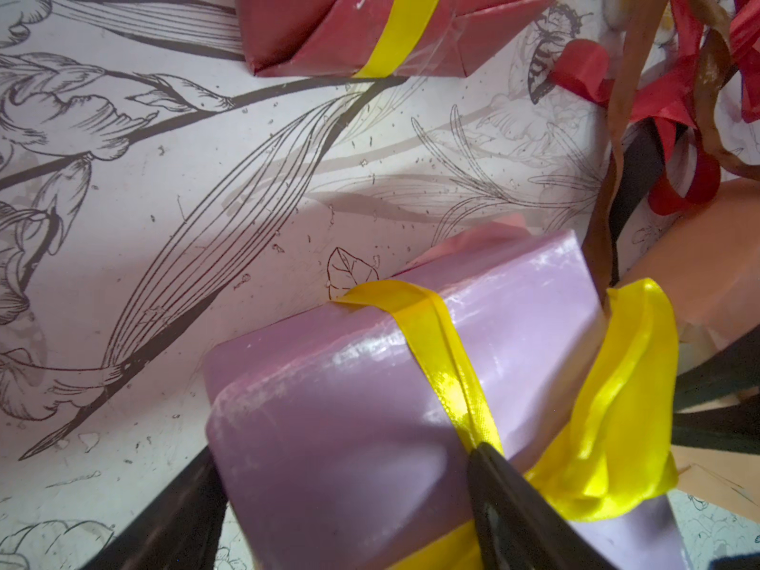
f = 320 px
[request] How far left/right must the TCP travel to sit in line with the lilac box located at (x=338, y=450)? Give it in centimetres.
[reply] left 0.3 centimeters
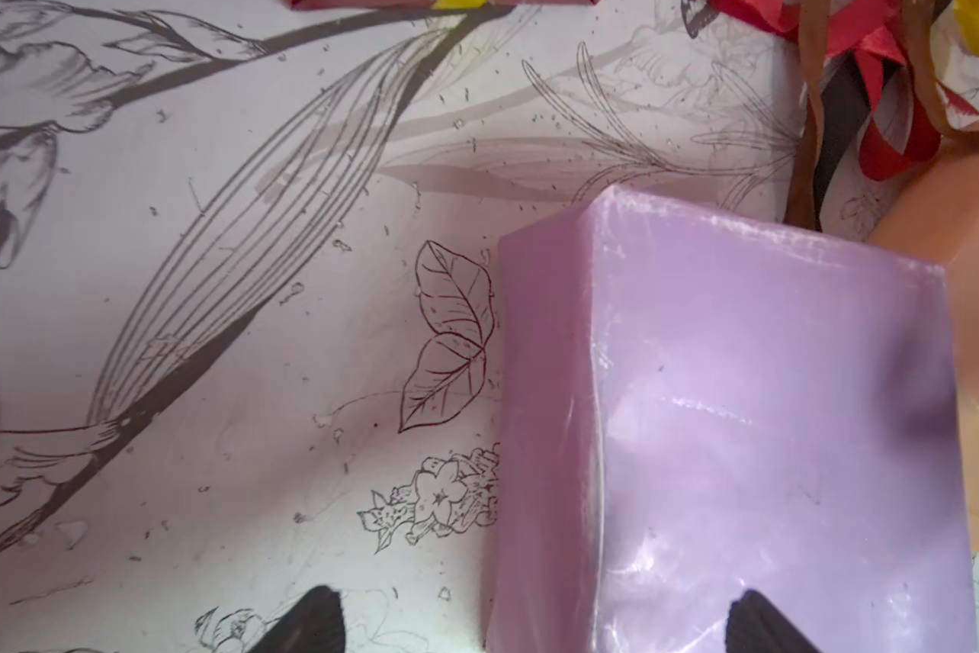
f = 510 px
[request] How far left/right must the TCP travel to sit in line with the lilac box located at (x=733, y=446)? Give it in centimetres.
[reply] right 5.1 centimeters
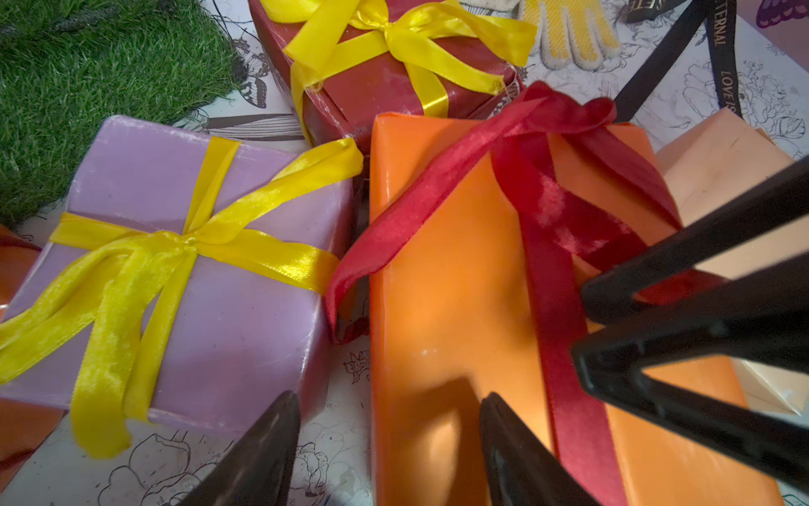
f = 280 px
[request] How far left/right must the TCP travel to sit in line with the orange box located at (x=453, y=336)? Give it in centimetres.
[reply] right 2.2 centimeters
